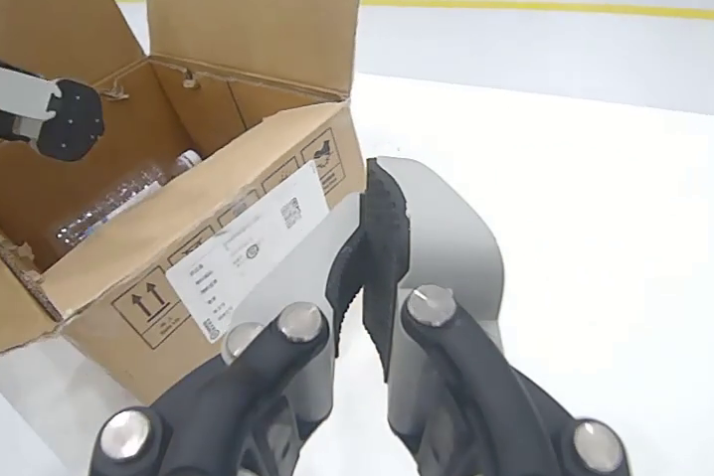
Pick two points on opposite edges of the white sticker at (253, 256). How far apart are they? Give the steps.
Physical size: about 12.2 cm
Edges: (187, 308), (326, 201)
Apparent size = sqrt((326 - 187)^2 + (308 - 201)^2) = 175 px
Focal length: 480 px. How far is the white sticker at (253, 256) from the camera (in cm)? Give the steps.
Distance = focal length * physical size / apparent size = 480 * 12.2 / 175 = 33.5 cm
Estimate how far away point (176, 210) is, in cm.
30.1
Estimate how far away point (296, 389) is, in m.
0.08
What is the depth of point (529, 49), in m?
1.95
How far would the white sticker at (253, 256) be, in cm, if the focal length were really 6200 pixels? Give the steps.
Distance = focal length * physical size / apparent size = 6200 * 12.2 / 175 = 432.2 cm
